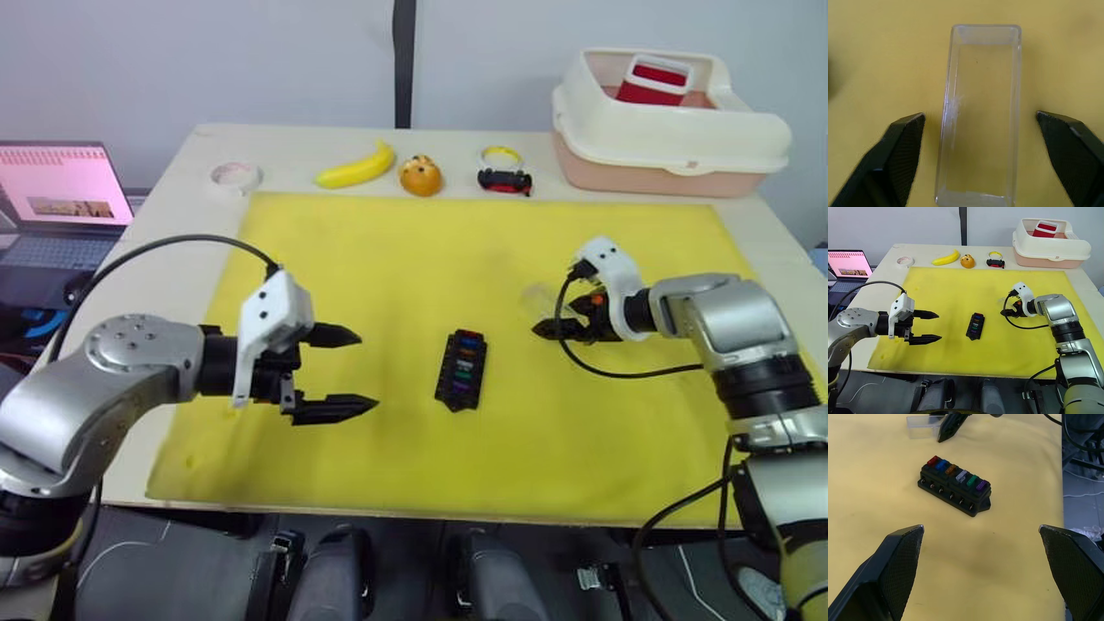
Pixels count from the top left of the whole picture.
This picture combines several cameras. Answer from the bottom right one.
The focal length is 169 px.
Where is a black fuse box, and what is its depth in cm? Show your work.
Location: (955, 485)
Endpoints: (921, 469), (990, 504)
Span in pixels = sqrt((990 - 921)^2 + (504 - 469)^2) = 77 px
Real span ≈ 10.2 cm
Depth = focal length * real span / span in pixels = 169 * 10.2 / 77 = 22.4 cm
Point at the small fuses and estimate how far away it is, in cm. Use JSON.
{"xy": [951, 468], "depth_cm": 21.9}
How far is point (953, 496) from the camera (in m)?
0.220
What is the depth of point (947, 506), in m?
0.230
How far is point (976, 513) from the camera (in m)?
0.217
